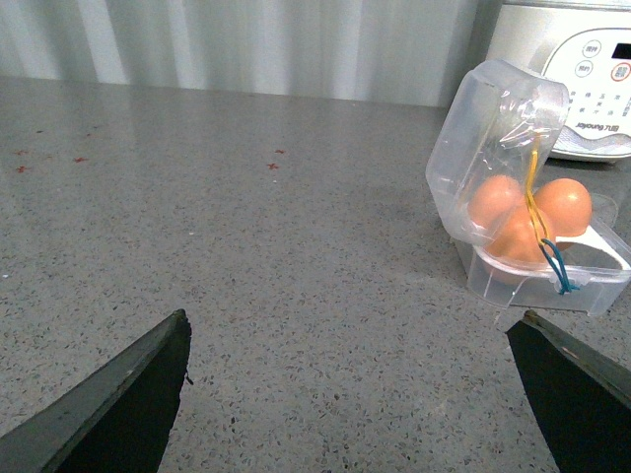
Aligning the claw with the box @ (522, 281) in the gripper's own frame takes 11.9 centimeters to the right and 7.2 centimeters down.
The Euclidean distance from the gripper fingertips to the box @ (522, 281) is 18.3 centimeters.
